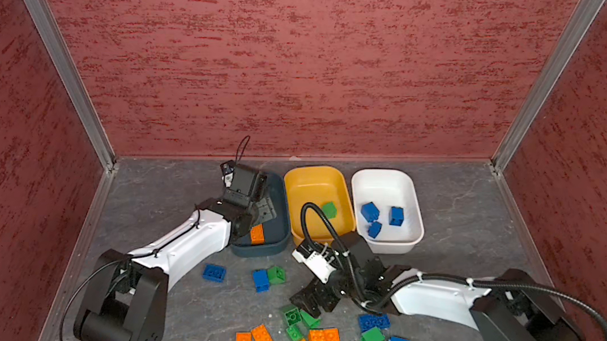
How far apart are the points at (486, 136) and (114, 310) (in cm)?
110.7
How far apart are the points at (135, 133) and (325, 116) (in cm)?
56.0
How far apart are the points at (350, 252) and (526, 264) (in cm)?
56.6
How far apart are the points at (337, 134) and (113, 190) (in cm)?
66.8
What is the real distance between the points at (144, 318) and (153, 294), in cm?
3.0
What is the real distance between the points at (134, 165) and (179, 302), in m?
0.493
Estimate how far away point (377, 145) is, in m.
1.230
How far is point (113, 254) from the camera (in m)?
0.517
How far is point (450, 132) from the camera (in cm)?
118.7
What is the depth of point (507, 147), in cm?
120.8
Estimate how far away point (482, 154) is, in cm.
127.0
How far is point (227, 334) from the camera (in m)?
0.903
